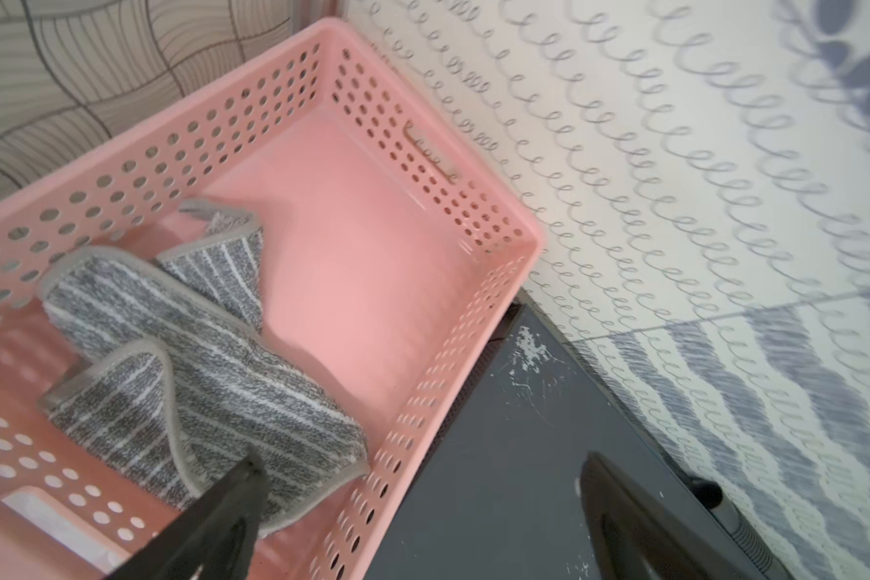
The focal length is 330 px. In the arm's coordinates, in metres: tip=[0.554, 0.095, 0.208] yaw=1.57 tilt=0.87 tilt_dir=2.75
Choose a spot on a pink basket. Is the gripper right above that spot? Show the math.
Pink basket: at (275, 96)
Spot straight below the gripper: (328, 429)
Error right in the picture ≈ -0.068 m
Error up in the picture ≈ 0.237 m
Picture right, in the arm's axes = (cos(yaw), sin(yaw)) = (cos(1.57), sin(1.57)) = (0.001, 1.000)
Picture up, in the arm's axes = (-sin(yaw), cos(yaw)) = (-1.000, 0.001)
Move = error right * picture right + error up * picture up = -0.068 * (0.001, 1.000) + 0.237 * (-1.000, 0.001) = (-0.237, -0.068) m
New position = tip + move = (0.554, 0.095) + (-0.237, -0.068) = (0.317, 0.027) m
Distance to move = sqrt((-0.237)^2 + (-0.068)^2) = 0.247 m
Lined up (within 0.02 m)? 0.247 >= 0.02, so no
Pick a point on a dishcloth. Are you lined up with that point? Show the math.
Dishcloth: at (205, 385)
Spot straight below the gripper: (328, 429)
Error right in the picture ≈ -0.084 m
Error up in the picture ≈ 0.028 m
Picture right, in the arm's axes = (cos(yaw), sin(yaw)) = (cos(1.57), sin(1.57)) = (0.001, 1.000)
Picture up, in the arm's axes = (-sin(yaw), cos(yaw)) = (-1.000, 0.001)
Move = error right * picture right + error up * picture up = -0.084 * (0.001, 1.000) + 0.028 * (-1.000, 0.001) = (-0.028, -0.084) m
New position = tip + move = (0.554, 0.095) + (-0.028, -0.084) = (0.526, 0.011) m
Distance to move = sqrt((-0.028)^2 + (-0.084)^2) = 0.089 m
Lined up (within 0.02 m)? 0.089 >= 0.02, so no
